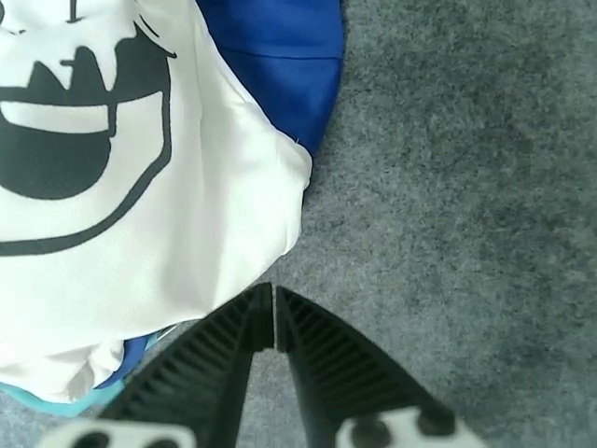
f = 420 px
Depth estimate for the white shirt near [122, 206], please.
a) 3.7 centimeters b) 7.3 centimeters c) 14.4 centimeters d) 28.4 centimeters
c) 14.4 centimeters
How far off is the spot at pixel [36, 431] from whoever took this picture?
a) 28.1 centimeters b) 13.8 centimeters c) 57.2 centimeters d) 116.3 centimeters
a) 28.1 centimeters
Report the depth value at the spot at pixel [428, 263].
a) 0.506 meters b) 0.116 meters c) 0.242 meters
c) 0.242 meters
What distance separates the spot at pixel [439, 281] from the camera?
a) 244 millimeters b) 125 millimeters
a) 244 millimeters
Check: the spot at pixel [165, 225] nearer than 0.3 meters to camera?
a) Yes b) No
a) Yes
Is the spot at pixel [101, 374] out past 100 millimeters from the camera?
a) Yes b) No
a) Yes
